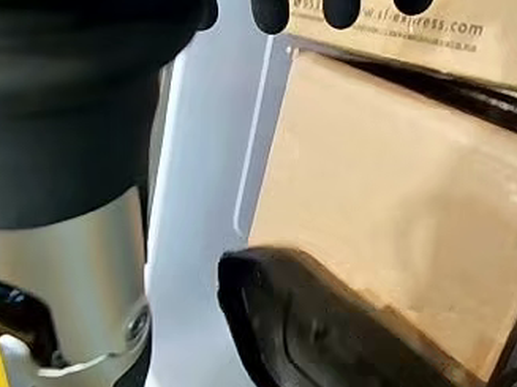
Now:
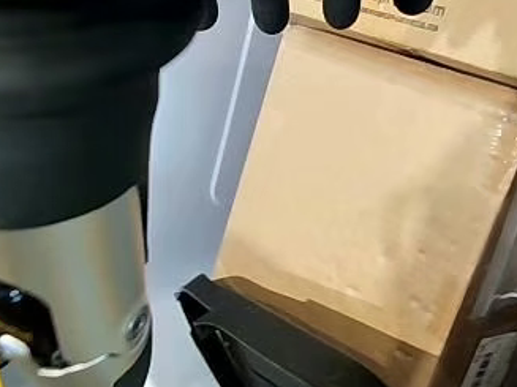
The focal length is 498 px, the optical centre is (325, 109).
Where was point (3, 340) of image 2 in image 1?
on the gripper
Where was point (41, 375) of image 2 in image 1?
on the gripper
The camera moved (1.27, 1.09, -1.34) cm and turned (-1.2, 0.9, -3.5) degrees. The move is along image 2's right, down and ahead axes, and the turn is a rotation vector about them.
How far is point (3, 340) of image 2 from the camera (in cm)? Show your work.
Same point in image 1: it moves with the camera, so can't triangulate
Depth by eye ~ 7.0 cm
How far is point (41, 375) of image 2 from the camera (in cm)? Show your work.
Same point in image 1: it moves with the camera, so can't triangulate
Depth by eye ~ 7.5 cm
